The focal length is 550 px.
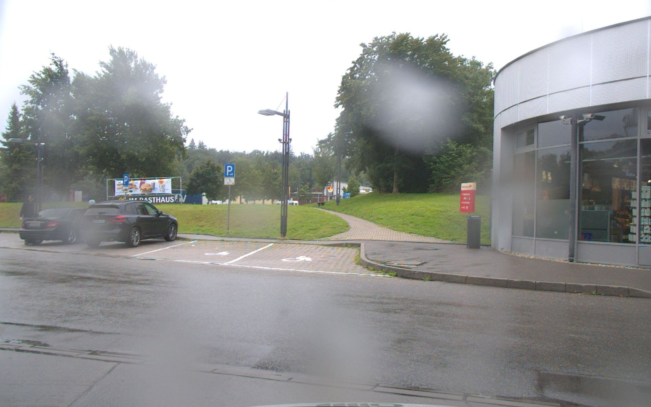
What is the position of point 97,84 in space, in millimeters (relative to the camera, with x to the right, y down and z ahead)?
(-20901, -9872, 48990)

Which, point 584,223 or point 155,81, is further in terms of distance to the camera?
point 155,81

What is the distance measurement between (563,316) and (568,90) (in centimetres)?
796

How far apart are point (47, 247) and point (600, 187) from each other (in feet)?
66.3

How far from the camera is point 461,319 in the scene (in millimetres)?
7467

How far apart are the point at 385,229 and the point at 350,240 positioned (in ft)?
16.5

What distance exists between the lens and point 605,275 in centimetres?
1083

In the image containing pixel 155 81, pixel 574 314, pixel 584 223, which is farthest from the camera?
pixel 155 81

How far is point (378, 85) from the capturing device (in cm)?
4834

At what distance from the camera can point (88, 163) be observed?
54705 millimetres

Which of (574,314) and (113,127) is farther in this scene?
(113,127)

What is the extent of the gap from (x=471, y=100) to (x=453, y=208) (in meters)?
14.9

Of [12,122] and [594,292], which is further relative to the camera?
[12,122]

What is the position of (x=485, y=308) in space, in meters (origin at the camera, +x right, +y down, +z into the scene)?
(2.29, 1.53, 8.12)

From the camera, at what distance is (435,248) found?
673 inches

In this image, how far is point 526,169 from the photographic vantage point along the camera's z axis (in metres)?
16.9

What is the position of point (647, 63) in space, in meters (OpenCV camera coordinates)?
(7.16, -2.95, 12.38)

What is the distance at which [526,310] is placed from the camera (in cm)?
816

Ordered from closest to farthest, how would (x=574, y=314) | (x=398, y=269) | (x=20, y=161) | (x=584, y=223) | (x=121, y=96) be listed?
(x=574, y=314)
(x=398, y=269)
(x=584, y=223)
(x=20, y=161)
(x=121, y=96)

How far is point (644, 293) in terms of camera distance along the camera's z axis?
9.42 m

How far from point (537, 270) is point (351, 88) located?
34.0m

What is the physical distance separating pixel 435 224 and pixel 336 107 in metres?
21.1

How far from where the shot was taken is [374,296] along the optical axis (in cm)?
899
